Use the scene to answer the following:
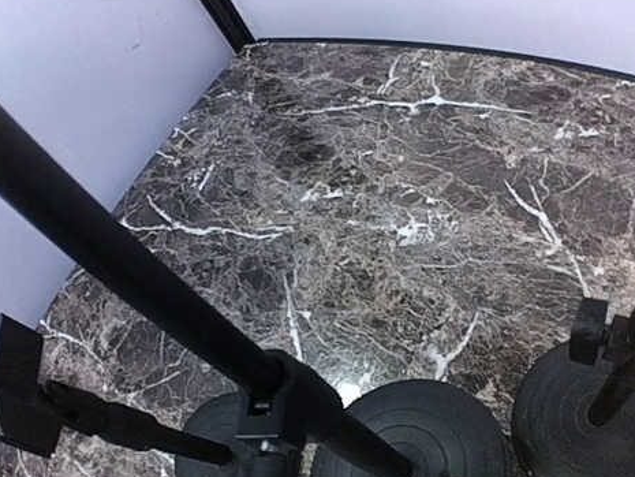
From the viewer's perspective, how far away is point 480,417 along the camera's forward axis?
225 millimetres

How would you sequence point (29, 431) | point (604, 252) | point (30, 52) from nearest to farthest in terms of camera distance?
point (29, 431) < point (604, 252) < point (30, 52)

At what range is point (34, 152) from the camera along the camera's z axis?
7.2 centimetres

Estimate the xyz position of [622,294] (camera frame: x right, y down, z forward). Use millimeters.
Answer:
(223, 38, 292)

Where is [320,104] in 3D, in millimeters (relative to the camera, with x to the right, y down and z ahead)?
(4, -156, 531)

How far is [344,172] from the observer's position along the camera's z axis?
0.46 m

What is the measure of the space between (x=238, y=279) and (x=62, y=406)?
9.87 inches

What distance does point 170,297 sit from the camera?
3.76 inches

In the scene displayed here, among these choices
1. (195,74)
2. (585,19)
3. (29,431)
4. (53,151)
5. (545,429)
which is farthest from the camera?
(195,74)

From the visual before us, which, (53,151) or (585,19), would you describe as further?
(53,151)

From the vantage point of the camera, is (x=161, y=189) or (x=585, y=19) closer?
(x=585, y=19)

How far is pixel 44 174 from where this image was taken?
2.88 inches

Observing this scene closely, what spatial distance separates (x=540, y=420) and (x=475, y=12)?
426mm

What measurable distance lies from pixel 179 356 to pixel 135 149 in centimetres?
36.2

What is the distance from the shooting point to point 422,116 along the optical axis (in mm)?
459

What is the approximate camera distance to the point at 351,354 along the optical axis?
353 mm

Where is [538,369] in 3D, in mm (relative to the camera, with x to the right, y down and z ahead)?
(147, 85, 279)

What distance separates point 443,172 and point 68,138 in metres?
0.47

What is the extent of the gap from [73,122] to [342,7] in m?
0.39

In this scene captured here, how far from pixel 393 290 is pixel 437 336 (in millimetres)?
54

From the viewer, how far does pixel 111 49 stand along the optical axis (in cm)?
57.1

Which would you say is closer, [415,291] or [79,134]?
[415,291]

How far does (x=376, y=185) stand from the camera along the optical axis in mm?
434
